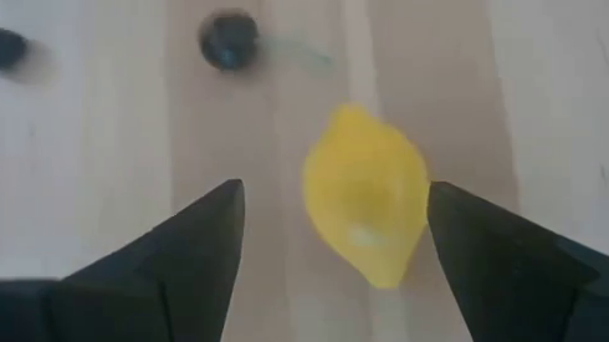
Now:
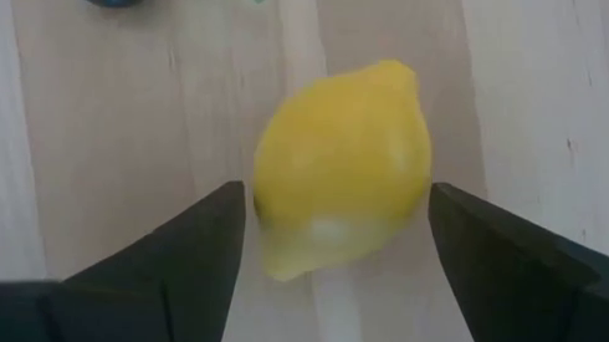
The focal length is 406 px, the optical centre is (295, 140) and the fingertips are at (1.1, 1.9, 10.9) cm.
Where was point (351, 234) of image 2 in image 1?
[380, 239]
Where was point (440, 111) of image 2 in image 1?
[476, 138]
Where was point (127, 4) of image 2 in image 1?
[239, 67]
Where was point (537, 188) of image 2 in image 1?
[570, 206]
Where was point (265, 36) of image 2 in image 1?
[334, 87]
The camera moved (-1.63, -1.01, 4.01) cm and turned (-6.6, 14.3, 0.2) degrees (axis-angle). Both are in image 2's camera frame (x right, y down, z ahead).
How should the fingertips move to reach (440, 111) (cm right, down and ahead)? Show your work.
Match in image 1: (476, 138)
Lens distortion: small
Corrected for the turn = (476, 138) rotated by (6.6, -14.3, -0.2) degrees = (365, 92)
Disparity in x = 365 - 440 = -75 px
Pixels from centre = 365 - 295 = 70 px
Depth = (focal length · move right - pixels from centre · move ahead) / disparity = (406 · (-1.63) - 70 · 4.01) / (-75) = (-661.78 - 280.7) / (-75) = -942.48 / (-75) = 12.6 cm
Right of the camera = (x - centre x) · depth / focal length = (440 - 295) · 12.6 / 406 = 4.5 cm
Down from the camera = (y - centre y) · depth / focal length = (111 - 140) · 12.6 / 406 = -0.9 cm
Offset = (right, down, depth) - fingertips = (4.5, -0.9, 12.6) - (1.1, 1.9, 10.9) = (3.4, -2.8, 1.7) cm
Between the fingers? no
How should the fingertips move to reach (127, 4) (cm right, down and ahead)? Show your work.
Match in image 1: (239, 67)
Lens distortion: small
Corrected for the turn = (239, 67) rotated by (6.6, -14.3, -0.2) degrees = (126, 11)
Disparity in y = 11 - 4 = 7 px, too small to triangulate
Depth ≈ 11.8 cm
Right of the camera = (x - centre x) · depth / focal length = (127 - 295) · 11.8 / 406 = -4.9 cm
Down from the camera = (y - centre y) · depth / focal length = (4 - 140) · 11.8 / 406 = -4.0 cm
Offset = (right, down, depth) - fingertips = (-4.9, -4.0, 11.8) - (1.1, 1.9, 10.9) = (-6.0, -5.9, 0.9) cm
Between the fingers? no
